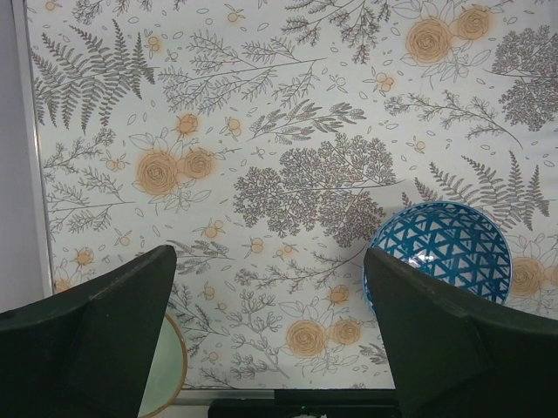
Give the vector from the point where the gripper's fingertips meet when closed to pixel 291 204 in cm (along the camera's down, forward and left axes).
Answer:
(-2.6, 18.0, -2.0)

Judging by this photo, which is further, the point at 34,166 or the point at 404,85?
the point at 34,166

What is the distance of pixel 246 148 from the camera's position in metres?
0.326

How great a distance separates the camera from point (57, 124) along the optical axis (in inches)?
13.24

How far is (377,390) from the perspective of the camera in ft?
1.130

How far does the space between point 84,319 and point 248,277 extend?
26.5 cm

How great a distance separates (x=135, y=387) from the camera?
0.357 feet

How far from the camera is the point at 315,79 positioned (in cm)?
31.6

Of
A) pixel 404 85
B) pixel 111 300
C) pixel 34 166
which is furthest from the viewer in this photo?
pixel 34 166

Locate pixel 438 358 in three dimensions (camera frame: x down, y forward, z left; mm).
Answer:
(36, 84, -41)

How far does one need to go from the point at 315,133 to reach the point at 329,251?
113 millimetres

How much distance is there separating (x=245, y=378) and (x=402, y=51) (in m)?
0.352

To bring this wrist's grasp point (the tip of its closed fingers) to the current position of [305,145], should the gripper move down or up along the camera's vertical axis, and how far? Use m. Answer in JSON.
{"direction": "up", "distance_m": 0.080}

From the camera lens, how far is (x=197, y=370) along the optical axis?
0.354 m

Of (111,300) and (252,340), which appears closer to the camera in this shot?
(111,300)

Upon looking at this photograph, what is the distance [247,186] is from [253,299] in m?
0.112

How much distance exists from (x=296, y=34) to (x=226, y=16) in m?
0.067

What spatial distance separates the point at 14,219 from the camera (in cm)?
35.0

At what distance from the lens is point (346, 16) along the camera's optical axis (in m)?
0.308

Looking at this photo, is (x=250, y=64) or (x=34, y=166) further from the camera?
(x=34, y=166)

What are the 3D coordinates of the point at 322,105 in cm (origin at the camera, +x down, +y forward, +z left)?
(-9.9, 31.8, -4.7)

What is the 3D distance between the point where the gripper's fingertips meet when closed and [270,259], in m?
0.189

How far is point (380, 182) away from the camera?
32.2 cm

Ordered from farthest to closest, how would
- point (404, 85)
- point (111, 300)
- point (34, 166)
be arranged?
1. point (34, 166)
2. point (404, 85)
3. point (111, 300)

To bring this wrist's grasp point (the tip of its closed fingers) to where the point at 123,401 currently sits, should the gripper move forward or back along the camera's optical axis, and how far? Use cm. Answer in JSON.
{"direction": "back", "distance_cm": 4.9}

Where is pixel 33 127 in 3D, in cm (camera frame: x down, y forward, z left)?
(-8.5, 33.9, 23.9)

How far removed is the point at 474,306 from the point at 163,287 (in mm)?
107
